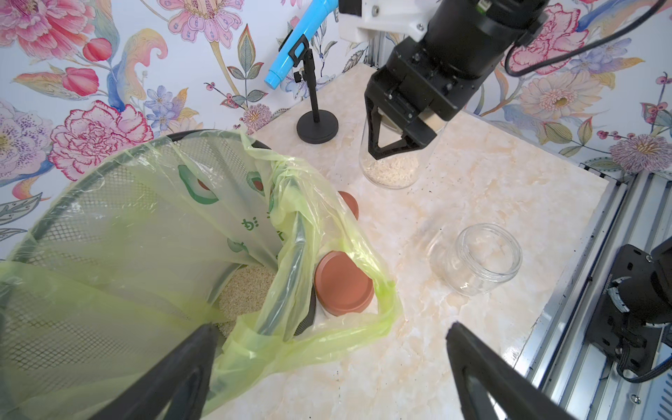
The reddish-brown lid at (344, 287) is located 9 in from the end effector's fingertips.
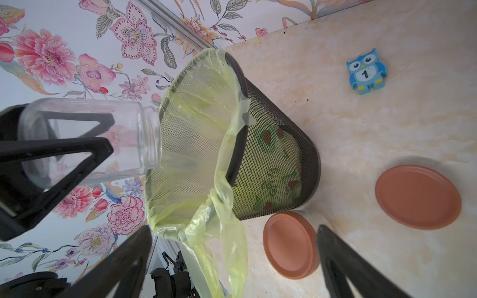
The blue owl block is located 14 in from the end effector's fingertips.
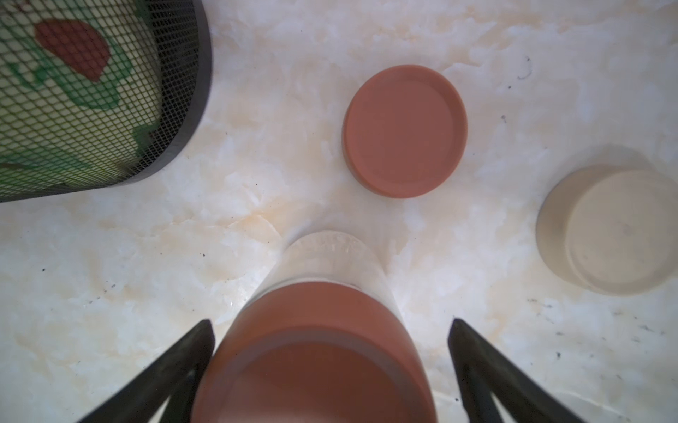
The lid at (406, 128) is located 5 in from the end effector's fingertips.
